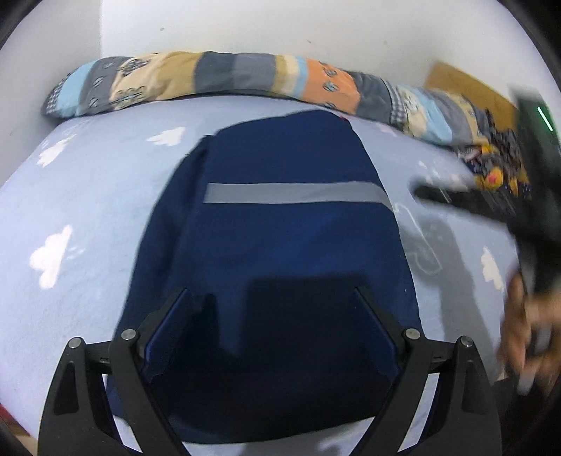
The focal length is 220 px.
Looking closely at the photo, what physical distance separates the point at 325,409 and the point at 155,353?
0.097m

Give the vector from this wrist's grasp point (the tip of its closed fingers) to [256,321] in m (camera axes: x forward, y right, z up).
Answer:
(-0.013, -0.007, -0.019)

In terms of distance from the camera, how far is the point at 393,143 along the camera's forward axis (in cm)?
47.2

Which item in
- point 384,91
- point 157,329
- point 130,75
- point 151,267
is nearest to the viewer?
point 157,329

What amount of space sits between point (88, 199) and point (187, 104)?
37.7 centimetres

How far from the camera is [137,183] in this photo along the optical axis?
0.853 ft

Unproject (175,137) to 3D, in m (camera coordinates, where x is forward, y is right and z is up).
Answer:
(0.351, -0.177, 0.172)

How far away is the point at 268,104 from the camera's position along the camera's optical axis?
1.660 feet

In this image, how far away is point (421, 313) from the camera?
0.597 ft

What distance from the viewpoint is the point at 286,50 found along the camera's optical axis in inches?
30.77

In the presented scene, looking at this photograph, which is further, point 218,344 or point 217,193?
point 217,193

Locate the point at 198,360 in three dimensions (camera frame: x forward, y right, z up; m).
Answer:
(0.100, -0.040, -0.074)

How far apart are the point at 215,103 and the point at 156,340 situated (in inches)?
22.18

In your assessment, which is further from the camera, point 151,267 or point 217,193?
point 217,193

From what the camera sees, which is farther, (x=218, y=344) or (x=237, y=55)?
(x=237, y=55)

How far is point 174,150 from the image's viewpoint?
321 millimetres

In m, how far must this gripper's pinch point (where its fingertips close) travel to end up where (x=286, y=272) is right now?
0.014

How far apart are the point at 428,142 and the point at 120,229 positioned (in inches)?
34.82

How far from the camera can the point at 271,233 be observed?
15.2cm

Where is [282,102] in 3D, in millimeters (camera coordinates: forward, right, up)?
(527, 37, 353)

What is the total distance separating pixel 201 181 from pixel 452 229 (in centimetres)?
40.3

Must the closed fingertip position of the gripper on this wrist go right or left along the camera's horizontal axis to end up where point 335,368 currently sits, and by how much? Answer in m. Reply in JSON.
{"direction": "right", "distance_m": 0.037}

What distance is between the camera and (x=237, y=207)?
0.167 m

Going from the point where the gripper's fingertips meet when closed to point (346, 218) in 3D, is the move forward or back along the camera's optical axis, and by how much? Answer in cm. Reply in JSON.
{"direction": "forward", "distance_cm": 2.4}

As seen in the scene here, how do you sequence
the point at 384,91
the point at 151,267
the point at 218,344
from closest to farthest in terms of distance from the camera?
1. the point at 218,344
2. the point at 151,267
3. the point at 384,91

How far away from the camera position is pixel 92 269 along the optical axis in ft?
0.558

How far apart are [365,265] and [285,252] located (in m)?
0.056
